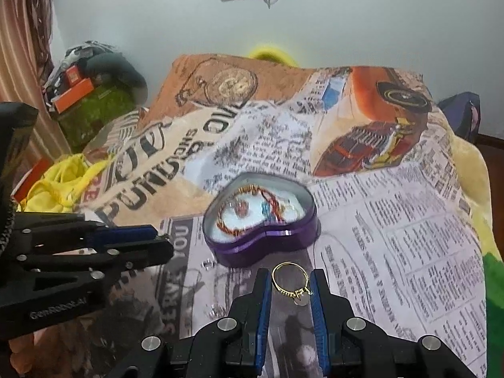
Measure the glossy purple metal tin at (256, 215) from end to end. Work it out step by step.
Actual size: about 9.8 cm
Opposite edges: (203, 232), (312, 198)
Size in the image = sqrt((312 - 203)^2 + (232 - 198)^2) = 114 px
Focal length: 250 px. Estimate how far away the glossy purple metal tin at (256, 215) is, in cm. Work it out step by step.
Distance = focal length * actual size / size in the image = 250 * 9.8 / 114 = 21.5 cm
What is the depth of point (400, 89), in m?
0.51
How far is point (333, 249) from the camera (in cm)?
20.7
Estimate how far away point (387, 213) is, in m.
0.22
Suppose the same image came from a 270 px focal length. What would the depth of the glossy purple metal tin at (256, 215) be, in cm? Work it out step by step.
Distance = focal length * actual size / size in the image = 270 * 9.8 / 114 = 23.2 cm
